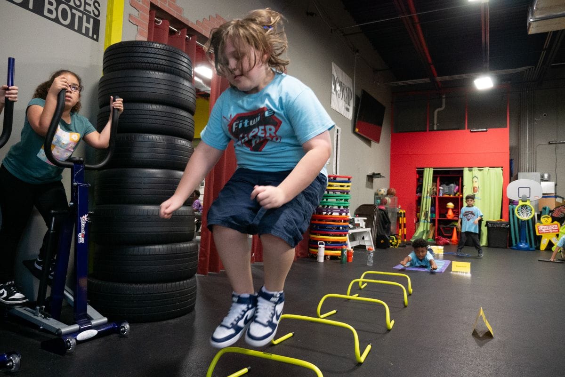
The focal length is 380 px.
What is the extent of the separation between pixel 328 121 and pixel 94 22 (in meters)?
2.48

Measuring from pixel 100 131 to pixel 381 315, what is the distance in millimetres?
2436

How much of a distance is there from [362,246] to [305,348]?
6139 mm

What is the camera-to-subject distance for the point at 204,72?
15.8 feet

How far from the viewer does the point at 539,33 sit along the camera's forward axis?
8.20 metres

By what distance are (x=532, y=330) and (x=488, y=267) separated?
335 centimetres

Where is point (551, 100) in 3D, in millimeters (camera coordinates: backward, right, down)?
(-9914, 6981, -2284)

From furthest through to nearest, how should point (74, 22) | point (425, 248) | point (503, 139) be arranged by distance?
point (503, 139)
point (425, 248)
point (74, 22)

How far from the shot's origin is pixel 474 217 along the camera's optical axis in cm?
730

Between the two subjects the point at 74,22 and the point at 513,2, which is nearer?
the point at 74,22

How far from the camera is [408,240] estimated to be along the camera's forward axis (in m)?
10.2

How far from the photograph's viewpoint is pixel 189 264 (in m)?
2.57

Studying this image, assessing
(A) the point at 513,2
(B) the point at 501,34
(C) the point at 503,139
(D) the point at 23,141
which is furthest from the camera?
(C) the point at 503,139

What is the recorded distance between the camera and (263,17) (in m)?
1.25

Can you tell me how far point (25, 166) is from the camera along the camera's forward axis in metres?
2.23

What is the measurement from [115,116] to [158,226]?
0.71 m

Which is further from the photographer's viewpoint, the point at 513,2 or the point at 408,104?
the point at 408,104

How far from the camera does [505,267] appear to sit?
5672mm

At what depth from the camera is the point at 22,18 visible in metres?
2.42

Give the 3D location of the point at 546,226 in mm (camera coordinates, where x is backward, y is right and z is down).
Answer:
(-8211, 5670, 809)

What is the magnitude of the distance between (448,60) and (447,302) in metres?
8.06

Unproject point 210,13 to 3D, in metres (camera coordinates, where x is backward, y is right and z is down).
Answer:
(-4.11, -0.78, -1.88)

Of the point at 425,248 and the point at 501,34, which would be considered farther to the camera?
the point at 501,34
